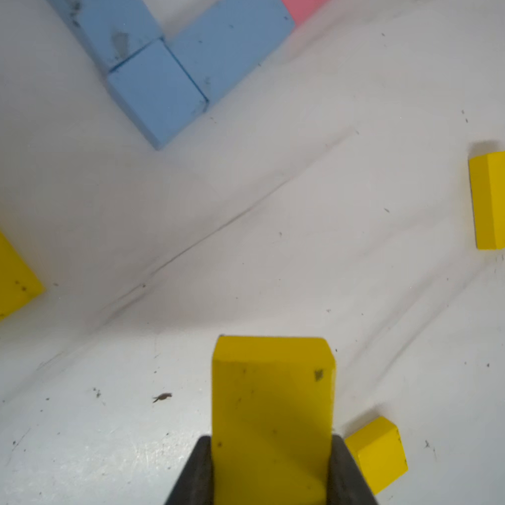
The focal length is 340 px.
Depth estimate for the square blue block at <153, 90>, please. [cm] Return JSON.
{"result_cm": 14.1}
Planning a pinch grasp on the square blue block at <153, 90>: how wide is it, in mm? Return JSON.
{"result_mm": 30}
